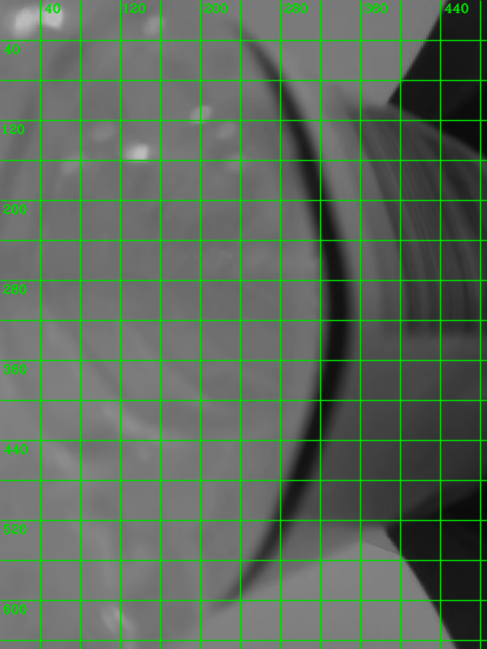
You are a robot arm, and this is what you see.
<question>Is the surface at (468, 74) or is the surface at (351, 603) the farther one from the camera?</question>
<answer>the surface at (351, 603)</answer>
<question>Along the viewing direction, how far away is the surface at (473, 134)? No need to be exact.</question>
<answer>roughly 70mm</answer>
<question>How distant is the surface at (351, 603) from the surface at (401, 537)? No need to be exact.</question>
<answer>roughly 375mm</answer>
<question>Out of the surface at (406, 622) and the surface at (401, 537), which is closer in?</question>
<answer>the surface at (401, 537)</answer>
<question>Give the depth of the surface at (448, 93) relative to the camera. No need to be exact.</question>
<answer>roughly 66mm</answer>
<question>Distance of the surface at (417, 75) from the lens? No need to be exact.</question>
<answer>roughly 74mm</answer>
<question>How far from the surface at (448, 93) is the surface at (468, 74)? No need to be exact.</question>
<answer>roughly 5mm</answer>
